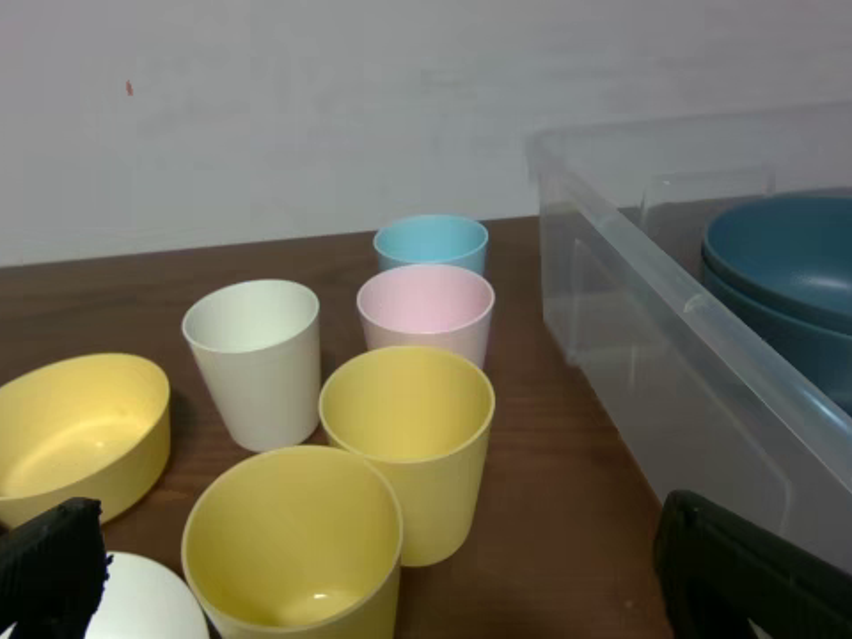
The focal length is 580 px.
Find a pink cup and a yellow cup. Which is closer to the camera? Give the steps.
Pink cup: at (425, 302), depth ≈ 35.6 cm
Yellow cup: at (409, 396), depth ≈ 29.3 cm
Compare the depths: 29.3 < 35.6
Closer: yellow cup
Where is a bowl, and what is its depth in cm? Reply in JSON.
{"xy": [63, 437], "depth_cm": 36.8}
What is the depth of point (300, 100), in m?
0.543
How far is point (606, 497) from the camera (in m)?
0.297
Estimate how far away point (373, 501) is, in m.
0.225
